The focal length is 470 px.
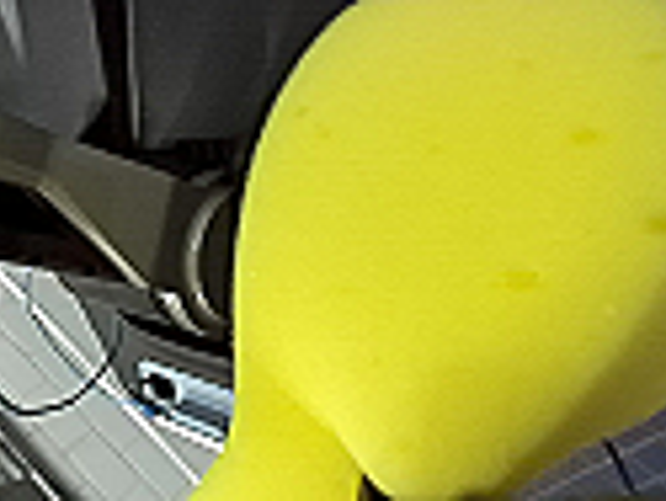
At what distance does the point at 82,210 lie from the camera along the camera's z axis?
0.850 ft

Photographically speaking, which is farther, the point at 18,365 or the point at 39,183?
the point at 18,365

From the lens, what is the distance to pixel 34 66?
0.491 metres

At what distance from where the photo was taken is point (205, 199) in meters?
0.305

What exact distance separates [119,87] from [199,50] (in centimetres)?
9.6

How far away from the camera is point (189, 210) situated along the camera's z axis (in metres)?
0.299

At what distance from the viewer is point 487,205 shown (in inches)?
3.10

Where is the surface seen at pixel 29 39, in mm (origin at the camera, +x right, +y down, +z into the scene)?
(-315, -218, 478)

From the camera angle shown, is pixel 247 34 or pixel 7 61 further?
pixel 7 61

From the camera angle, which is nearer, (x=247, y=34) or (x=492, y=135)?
(x=492, y=135)

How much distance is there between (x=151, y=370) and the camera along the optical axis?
50.9 centimetres

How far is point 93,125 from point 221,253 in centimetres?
23.4

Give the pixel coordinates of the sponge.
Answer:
(482, 242)

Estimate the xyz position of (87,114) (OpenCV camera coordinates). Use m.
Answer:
(-0.247, -0.137, 0.466)

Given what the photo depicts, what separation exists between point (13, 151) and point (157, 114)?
238mm

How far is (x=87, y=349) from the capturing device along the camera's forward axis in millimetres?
1134

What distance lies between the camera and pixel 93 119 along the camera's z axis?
446 mm

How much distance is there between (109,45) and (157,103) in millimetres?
65
